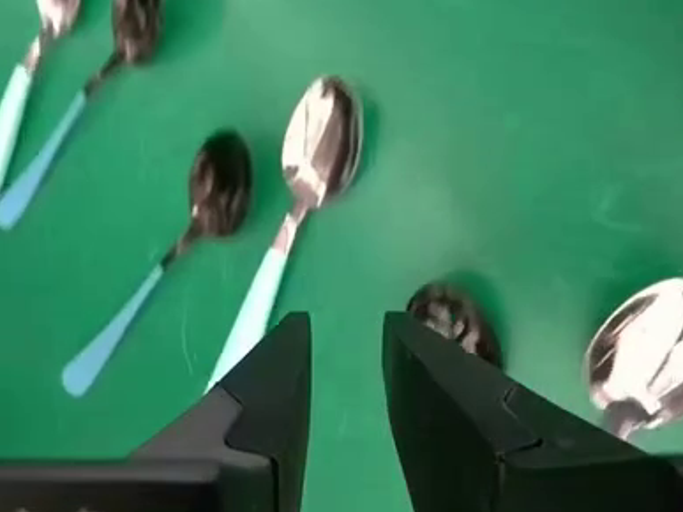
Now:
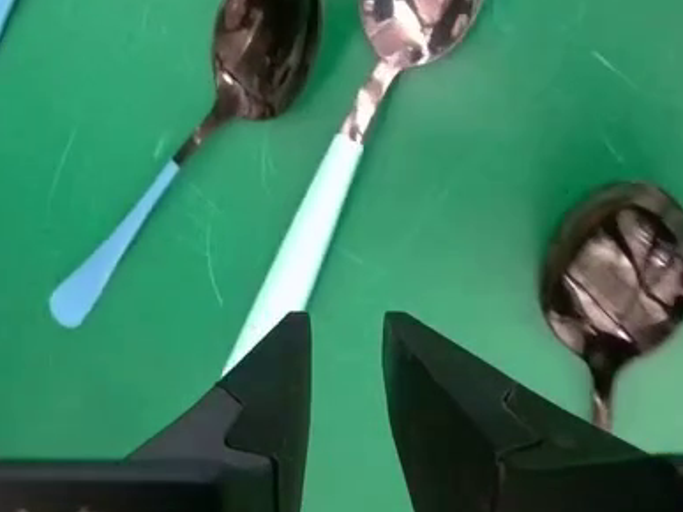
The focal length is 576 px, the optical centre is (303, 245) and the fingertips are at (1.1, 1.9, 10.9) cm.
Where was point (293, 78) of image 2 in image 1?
[237, 216]
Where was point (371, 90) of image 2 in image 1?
[293, 216]
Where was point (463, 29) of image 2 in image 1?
[346, 183]
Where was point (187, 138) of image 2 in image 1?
[171, 248]
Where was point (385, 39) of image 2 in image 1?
[298, 188]
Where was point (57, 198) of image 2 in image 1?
[72, 294]
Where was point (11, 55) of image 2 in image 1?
[49, 194]
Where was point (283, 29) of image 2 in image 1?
[229, 182]
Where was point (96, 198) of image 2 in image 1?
[102, 294]
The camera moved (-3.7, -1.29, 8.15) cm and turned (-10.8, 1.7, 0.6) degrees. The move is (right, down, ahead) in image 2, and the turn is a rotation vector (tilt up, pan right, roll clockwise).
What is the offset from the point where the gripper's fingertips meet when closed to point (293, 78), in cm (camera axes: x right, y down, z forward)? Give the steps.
Match in image 1: (237, 216)
Lens distortion: small
With the camera's turn undone = (237, 216) rotated by (10.8, -1.7, -0.6) degrees = (217, 105)
Parallax in x = 217 - 293 = -76 px
Pixels from centre = 217 - 303 = -86 px
Depth = (focal length * move right - pixels from centre * move ahead) / parallax = (576 * (-3.7) - (-86) * 8.15) / (-76) = (-2131.2 - (-700.9)) / (-76) = -1430.3 / (-76) = 18.8 cm
Right of the camera = (x - centre x) * depth / focal length = (293 - 303) * 18.8 / 576 = -0.3 cm
Down from the camera = (y - centre y) * depth / focal length = (78 - 245) * 18.8 / 576 = -5.5 cm
From the fingertips = (right, down, depth) - fingertips = (-0.3, -5.5, 18.8) - (1.1, 1.9, 10.9) = (-1.4, -7.4, 7.9) cm
Between the fingers? no
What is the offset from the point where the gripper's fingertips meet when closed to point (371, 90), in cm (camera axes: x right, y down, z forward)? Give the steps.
Match in image 1: (293, 216)
Lens distortion: small
With the camera's turn undone = (293, 216) rotated by (10.8, -1.7, -0.6) degrees = (274, 105)
Parallax in x = 274 - 371 = -97 px
Pixels from centre = 274 - 303 = -29 px
Depth = (focal length * move right - pixels from centre * move ahead) / parallax = (576 * (-3.7) - (-29) * 8.15) / (-97) = (-2131.2 - (-236.35)) / (-97) = -1894.85 / (-97) = 19.5 cm
Right of the camera = (x - centre x) * depth / focal length = (371 - 303) * 19.5 / 576 = 2.3 cm
Down from the camera = (y - centre y) * depth / focal length = (90 - 245) * 19.5 / 576 = -5.2 cm
From the fingertips = (right, down, depth) - fingertips = (2.3, -5.2, 19.5) - (1.1, 1.9, 10.9) = (1.2, -7.1, 8.6) cm
Between the fingers? no
